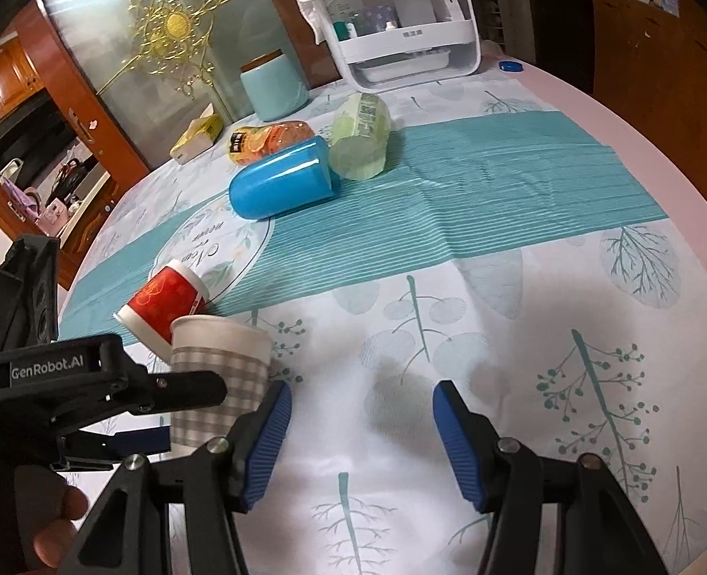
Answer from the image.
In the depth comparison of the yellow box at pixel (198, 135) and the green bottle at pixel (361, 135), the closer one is the green bottle.
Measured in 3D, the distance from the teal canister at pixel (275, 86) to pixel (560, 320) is 22.4 inches.
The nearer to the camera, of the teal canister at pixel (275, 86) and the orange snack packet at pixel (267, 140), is the orange snack packet.
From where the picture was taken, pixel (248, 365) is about 6.1 inches away.
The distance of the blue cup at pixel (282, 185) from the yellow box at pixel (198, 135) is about 17.8 inches.
